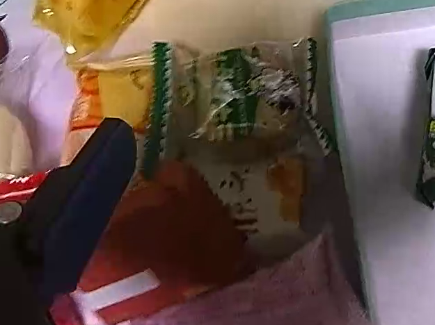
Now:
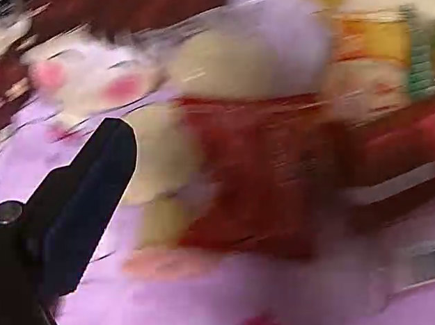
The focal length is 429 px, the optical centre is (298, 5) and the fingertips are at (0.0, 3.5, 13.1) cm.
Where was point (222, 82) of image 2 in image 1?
out of view
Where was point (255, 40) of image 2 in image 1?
out of view
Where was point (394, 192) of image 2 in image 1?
[117, 300]
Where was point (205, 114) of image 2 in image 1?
out of view
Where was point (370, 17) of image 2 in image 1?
[115, 66]
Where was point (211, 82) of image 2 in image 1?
out of view
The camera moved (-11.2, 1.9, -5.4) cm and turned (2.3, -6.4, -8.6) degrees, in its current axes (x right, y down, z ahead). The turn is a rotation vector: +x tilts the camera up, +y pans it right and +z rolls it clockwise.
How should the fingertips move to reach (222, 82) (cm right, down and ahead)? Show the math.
Match in image 1: out of view, so can't triangulate
Depth by eye ~ 20.9 cm
Right of the camera ~ -3.8 cm
Down from the camera ~ 3.9 cm
Offset = (right, down, depth) - fingertips = (-3.8, 3.9, 20.9) - (0.0, 3.5, 13.1) = (-3.8, 0.4, 7.8) cm
Between the fingers? no
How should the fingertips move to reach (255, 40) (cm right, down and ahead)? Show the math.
Match in image 1: out of view, so can't triangulate
Depth by eye ~ 23.0 cm
Right of the camera = (x - centre x) * depth / focal length = (255 - 298) * 23.0 / 429 = -2.3 cm
Down from the camera = (y - centre y) * depth / focal length = (40 - 5) * 23.0 / 429 = 1.9 cm
Offset = (right, down, depth) - fingertips = (-2.3, 1.9, 23.0) - (0.0, 3.5, 13.1) = (-2.3, -1.6, 9.9) cm
Between the fingers? no
